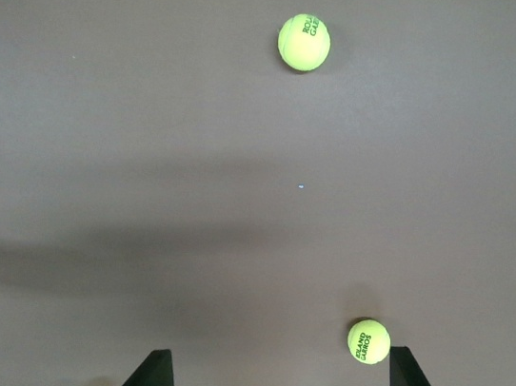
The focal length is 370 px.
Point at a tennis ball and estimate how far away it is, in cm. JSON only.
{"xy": [305, 42], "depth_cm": 46.0}
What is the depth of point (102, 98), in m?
0.521
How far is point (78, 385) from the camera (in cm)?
63.8
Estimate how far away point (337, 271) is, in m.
0.604
